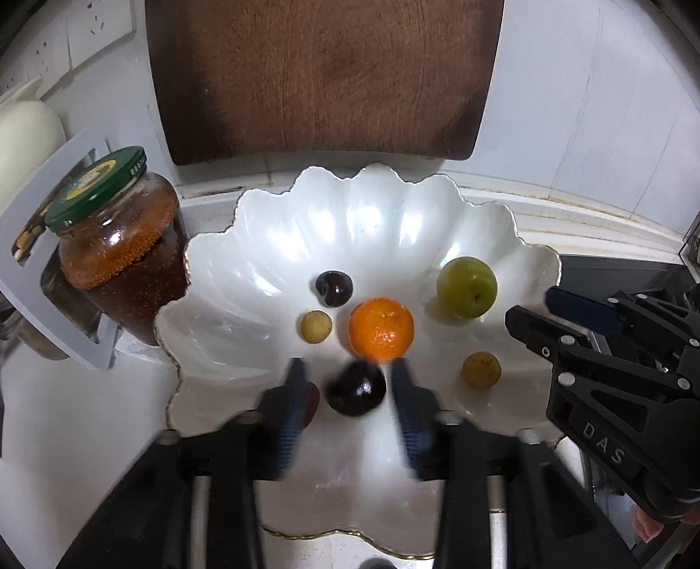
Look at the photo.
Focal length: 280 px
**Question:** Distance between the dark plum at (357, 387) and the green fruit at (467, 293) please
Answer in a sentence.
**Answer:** I'd say 12.1cm.

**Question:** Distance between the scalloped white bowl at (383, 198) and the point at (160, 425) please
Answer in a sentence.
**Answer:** I'd say 27.3cm.

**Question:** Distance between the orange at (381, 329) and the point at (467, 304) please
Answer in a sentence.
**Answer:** I'd say 6.9cm.

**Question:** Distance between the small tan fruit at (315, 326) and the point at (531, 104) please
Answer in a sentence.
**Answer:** I'd say 29.6cm.

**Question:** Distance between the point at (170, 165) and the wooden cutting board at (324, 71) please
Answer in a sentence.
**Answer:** I'd say 18.2cm.

